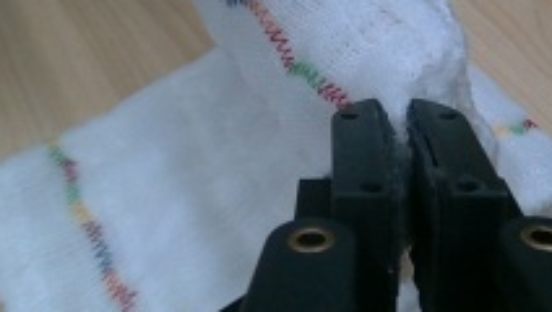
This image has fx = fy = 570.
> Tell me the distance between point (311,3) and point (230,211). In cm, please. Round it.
Estimated: 11 centimeters.
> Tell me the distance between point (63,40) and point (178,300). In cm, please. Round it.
Estimated: 13 centimeters.
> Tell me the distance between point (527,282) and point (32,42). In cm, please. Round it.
Estimated: 24 centimeters.
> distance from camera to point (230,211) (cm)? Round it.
20 centimeters, roughly.
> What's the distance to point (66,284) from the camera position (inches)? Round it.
It's 8 inches away.
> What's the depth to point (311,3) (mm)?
It's roughly 108 millimeters from the lens.
